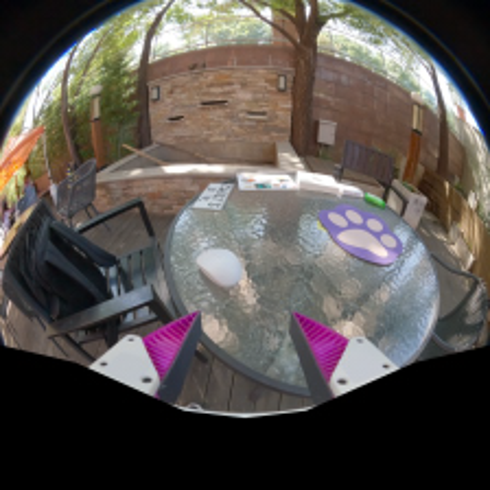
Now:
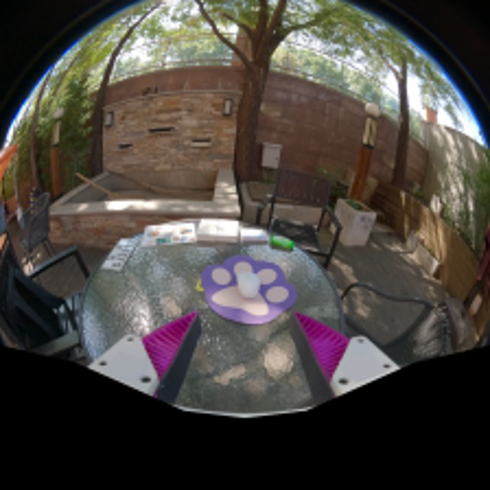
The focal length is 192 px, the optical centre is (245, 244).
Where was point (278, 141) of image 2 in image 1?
[332, 118]
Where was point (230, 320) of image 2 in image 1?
[361, 258]
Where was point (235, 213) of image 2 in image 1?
hidden
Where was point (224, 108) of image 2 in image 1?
[278, 83]
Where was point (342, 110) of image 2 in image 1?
[389, 95]
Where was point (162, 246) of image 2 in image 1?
[263, 191]
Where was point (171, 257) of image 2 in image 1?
[275, 201]
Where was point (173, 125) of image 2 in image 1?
[227, 98]
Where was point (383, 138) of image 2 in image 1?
[427, 127]
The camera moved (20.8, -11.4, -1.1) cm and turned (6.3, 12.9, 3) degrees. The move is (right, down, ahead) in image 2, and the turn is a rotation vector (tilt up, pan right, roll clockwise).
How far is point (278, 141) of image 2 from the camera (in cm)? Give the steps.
Match in image 1: (332, 118)
Lens distortion: too large to triangulate
Depth ≈ 313.3 cm
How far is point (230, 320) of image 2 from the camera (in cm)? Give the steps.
Match in image 1: (361, 258)
Lens distortion: too large to triangulate
Depth ≈ 42.7 cm
